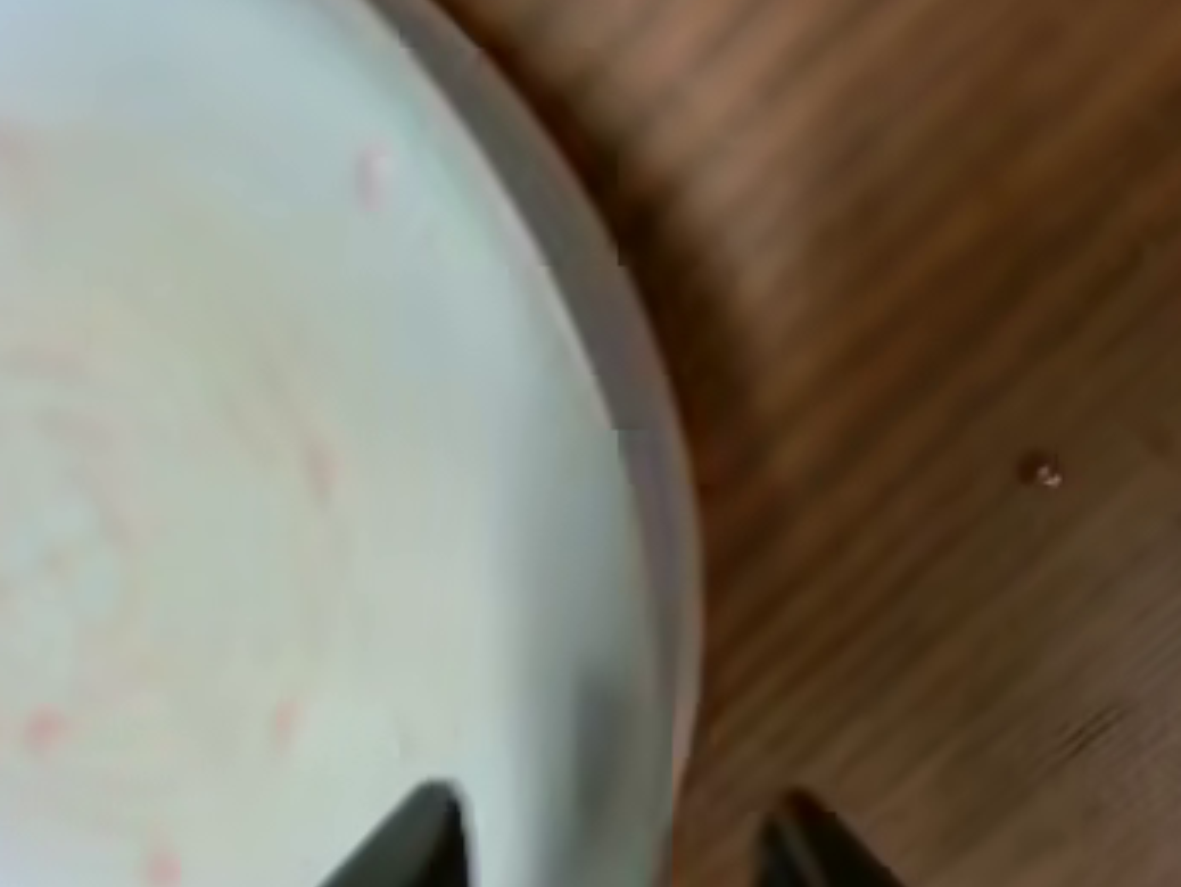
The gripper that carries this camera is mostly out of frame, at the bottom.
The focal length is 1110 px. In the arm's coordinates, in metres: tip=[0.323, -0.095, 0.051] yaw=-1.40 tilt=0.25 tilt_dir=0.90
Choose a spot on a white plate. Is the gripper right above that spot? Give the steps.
White plate: pixel (107, 516)
Spot straight below the gripper: (676, 617)
Offset right in the image ≈ -0.086 m
Offset up in the image ≈ 0.006 m
Image right, in the arm's axes = (cos(yaw), sin(yaw)) = (cos(-1.40), sin(-1.40)) = (0.170, -0.985)
Image up, in the arm's axes = (-sin(yaw), cos(yaw)) = (0.985, 0.170)
Move = offset right * image right + offset up * image up = -0.086 * (0.170, -0.985) + 0.006 * (0.985, 0.170) = (-0.009, 0.086) m
Goal = tip + move = (0.323, -0.095) + (-0.009, 0.086) = (0.314, -0.009) m
Distance to move = sqrt((-0.009)^2 + 0.086^2) = 0.086 m
Lined up (within 0.02 m)? 0.086 >= 0.02, so no
